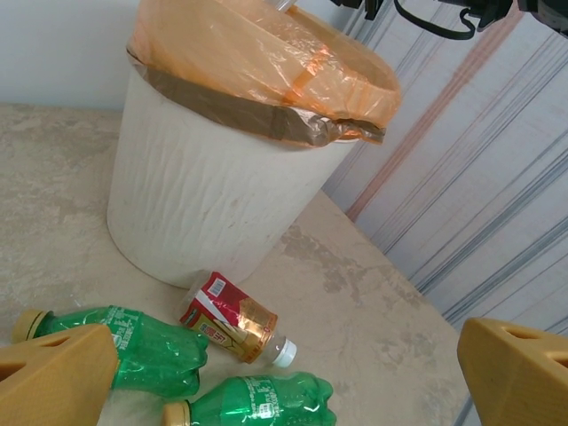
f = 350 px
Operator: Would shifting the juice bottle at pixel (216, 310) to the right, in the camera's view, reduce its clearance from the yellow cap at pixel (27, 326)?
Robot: no
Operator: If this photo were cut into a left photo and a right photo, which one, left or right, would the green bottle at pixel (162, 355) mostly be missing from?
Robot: right
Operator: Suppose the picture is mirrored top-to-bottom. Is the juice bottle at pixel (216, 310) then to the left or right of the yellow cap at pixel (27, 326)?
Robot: right
